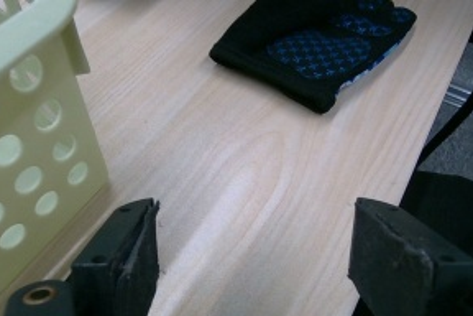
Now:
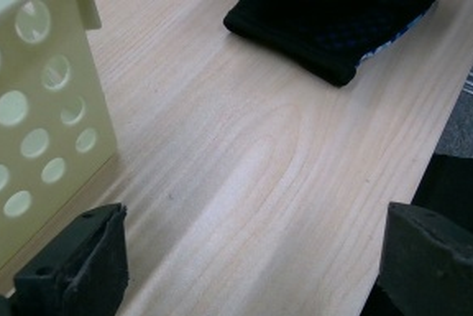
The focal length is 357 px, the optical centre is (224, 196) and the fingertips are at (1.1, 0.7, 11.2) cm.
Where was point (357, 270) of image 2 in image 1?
[339, 292]
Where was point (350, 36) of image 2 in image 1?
[329, 66]
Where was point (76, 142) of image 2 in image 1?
[68, 175]
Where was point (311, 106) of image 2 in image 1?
[294, 133]
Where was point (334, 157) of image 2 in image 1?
[316, 182]
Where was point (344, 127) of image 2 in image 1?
[325, 153]
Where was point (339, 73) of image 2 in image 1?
[319, 101]
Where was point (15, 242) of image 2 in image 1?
[9, 273]
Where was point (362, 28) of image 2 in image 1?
[340, 58]
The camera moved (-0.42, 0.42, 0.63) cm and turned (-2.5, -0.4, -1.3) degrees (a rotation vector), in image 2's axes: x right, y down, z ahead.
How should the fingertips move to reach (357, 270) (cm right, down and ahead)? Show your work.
Match in image 1: (339, 292)
Lens distortion: small, but the shift is too small to rely on once the turn is undone
Depth ≈ 12.7 cm
Right of the camera = (x − centre x) × depth ÷ focal length = (357 − 224) × 12.7 ÷ 357 = 4.7 cm
Down from the camera = (y − centre y) × depth ÷ focal length = (270 − 196) × 12.7 ÷ 357 = 2.6 cm
From the fingertips = (right, down, depth) − fingertips = (4.7, 2.6, 12.7) − (1.1, 0.7, 11.2) = (3.6, 1.9, 1.5) cm
Between the fingers? no
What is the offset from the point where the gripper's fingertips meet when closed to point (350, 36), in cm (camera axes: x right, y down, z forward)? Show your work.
Match in image 1: (329, 66)
Lens distortion: small
With the camera's turn undone = (329, 66) rotated by (2.5, 0.4, 1.3) degrees = (337, 50)
Parallax in y = 50 − 36 = 14 px
Pixels from centre = 50 − 196 = -146 px
Depth = (focal length × move down − pixels from centre × move ahead) ÷ parallax = (357 × 0.42 − (-146) × 0.63) ÷ 14 = (149.94 − (-91.98)) ÷ 14 = 241.92 ÷ 14 = 17.3 cm
Right of the camera = (x − centre x) × depth ÷ focal length = (350 − 224) × 17.3 ÷ 357 = 6.1 cm
Down from the camera = (y − centre y) × depth ÷ focal length = (36 − 196) × 17.3 ÷ 357 = -7.8 cm
From the fingertips = (right, down, depth) − fingertips = (6.1, -7.8, 17.3) − (1.1, 0.7, 11.2) = (5.0, -8.5, 6.1) cm
Between the fingers? no
